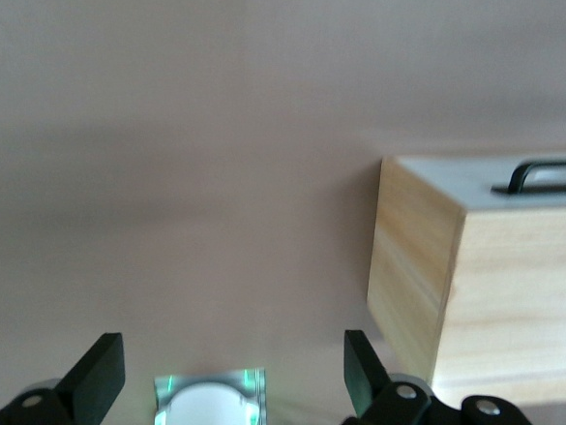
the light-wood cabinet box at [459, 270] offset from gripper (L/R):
20.9 cm right
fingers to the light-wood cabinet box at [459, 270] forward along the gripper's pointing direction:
20.6 cm
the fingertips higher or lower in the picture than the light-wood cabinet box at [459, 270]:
lower
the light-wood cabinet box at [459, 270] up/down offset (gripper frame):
2.9 cm down
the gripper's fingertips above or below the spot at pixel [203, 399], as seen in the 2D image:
above
